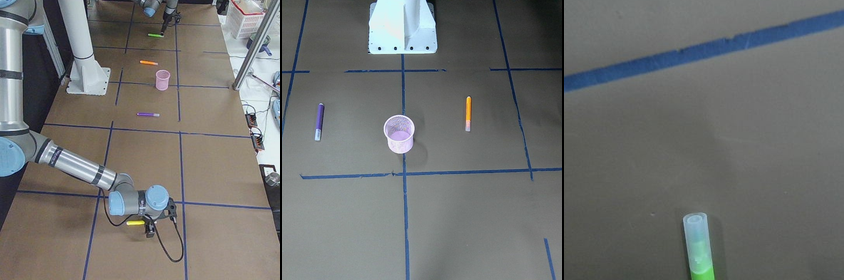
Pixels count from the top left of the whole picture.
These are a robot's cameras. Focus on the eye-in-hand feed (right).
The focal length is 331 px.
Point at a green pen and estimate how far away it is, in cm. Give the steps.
Location: (699, 247)
Opposite edges: (686, 248), (710, 245)
Apparent span = sqrt((710 - 686)^2 + (248 - 245)^2) = 24 px
Physical span: about 1.6 cm
Depth = focal length * physical span / apparent span = 331 * 1.6 / 24 = 22.1 cm
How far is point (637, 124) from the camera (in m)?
0.215
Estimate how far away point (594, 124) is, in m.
0.214
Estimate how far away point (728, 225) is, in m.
0.229
